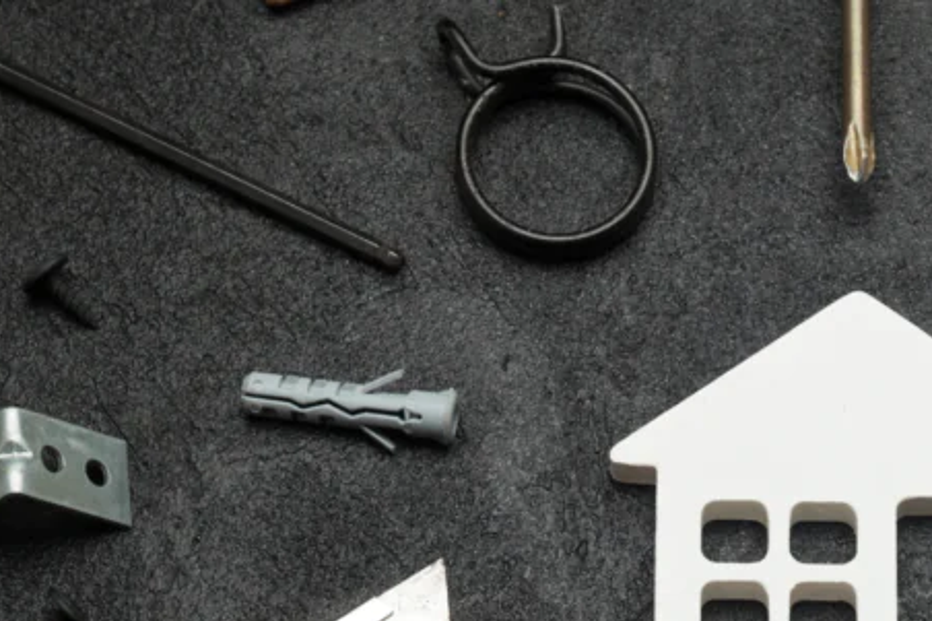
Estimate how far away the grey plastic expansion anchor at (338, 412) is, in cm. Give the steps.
Edges: (242, 411), (458, 411)
Real span ≈ 4.3 cm
Apparent span = 458 - 242 = 216 px
Focal length ≈ 3260 px
Depth = focal length · real span / apparent span = 3260 · 4.3 / 216 = 64.9 cm
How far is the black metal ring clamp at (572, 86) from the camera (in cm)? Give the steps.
Edges: (551, 6), (550, 261)
Real span ≈ 5.2 cm
Apparent span = √((551 - 550)² + (261 - 6)²) = 255 px
Depth = focal length · real span / apparent span = 3260 · 5.2 / 255 = 66.5 cm
